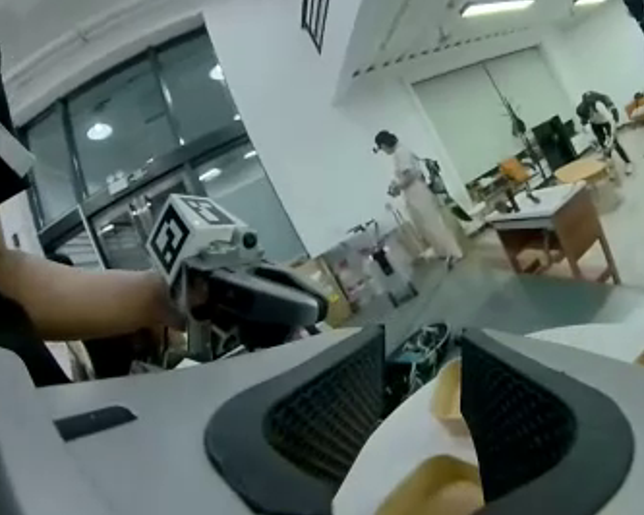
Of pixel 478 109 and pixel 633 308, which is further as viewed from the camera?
pixel 478 109

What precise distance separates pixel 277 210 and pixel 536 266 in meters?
3.02

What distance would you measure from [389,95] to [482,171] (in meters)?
1.77

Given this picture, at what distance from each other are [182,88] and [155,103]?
1.375ft

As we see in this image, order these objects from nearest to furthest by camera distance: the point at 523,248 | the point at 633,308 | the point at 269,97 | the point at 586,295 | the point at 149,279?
the point at 149,279 < the point at 633,308 < the point at 586,295 < the point at 523,248 < the point at 269,97

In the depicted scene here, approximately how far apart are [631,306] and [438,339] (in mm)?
990

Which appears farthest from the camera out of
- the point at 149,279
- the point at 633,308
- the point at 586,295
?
the point at 586,295

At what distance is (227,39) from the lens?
10.827 feet

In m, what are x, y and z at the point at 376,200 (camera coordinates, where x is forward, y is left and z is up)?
(3.602, -0.656, 0.702)

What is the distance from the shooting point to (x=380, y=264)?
2.52m

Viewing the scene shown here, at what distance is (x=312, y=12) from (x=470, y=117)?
8.821ft

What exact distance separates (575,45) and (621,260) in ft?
17.33

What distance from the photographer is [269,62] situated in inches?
132.05

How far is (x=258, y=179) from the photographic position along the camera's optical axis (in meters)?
3.79

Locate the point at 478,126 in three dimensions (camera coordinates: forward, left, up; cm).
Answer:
(363.5, -227.1, 192.0)

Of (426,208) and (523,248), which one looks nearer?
(523,248)

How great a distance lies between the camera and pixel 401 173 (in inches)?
105.29

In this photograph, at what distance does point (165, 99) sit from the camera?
11.826 feet

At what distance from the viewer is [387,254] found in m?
2.53

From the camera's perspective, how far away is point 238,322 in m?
0.28

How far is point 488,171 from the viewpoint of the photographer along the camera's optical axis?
370.3 cm

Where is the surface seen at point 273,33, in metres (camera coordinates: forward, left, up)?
(3.285, 0.824, 2.831)

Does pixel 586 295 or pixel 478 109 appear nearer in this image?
pixel 586 295
